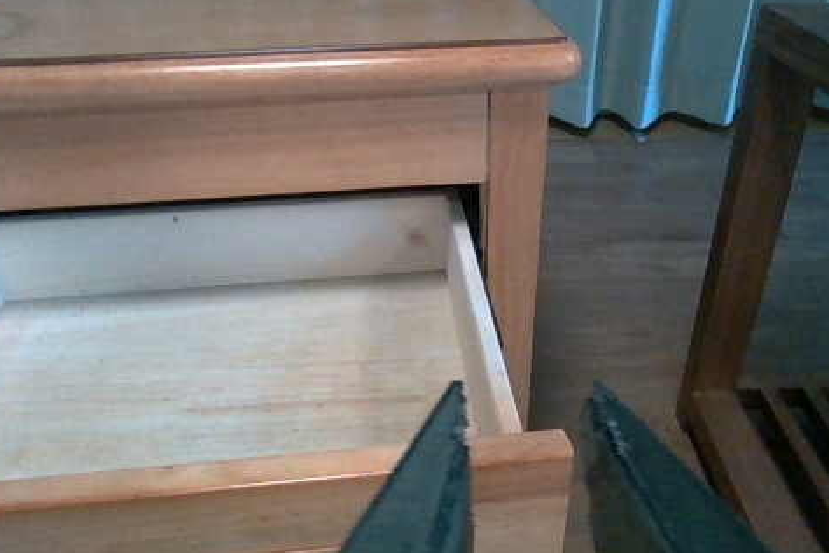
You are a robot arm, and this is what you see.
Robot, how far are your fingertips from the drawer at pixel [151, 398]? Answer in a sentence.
The Euclidean distance from the gripper fingertips to the drawer at pixel [151, 398] is 38.9 cm.
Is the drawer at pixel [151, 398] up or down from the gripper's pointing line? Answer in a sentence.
In the tool frame, pointing straight at the drawer at pixel [151, 398] requires the gripper to move down.
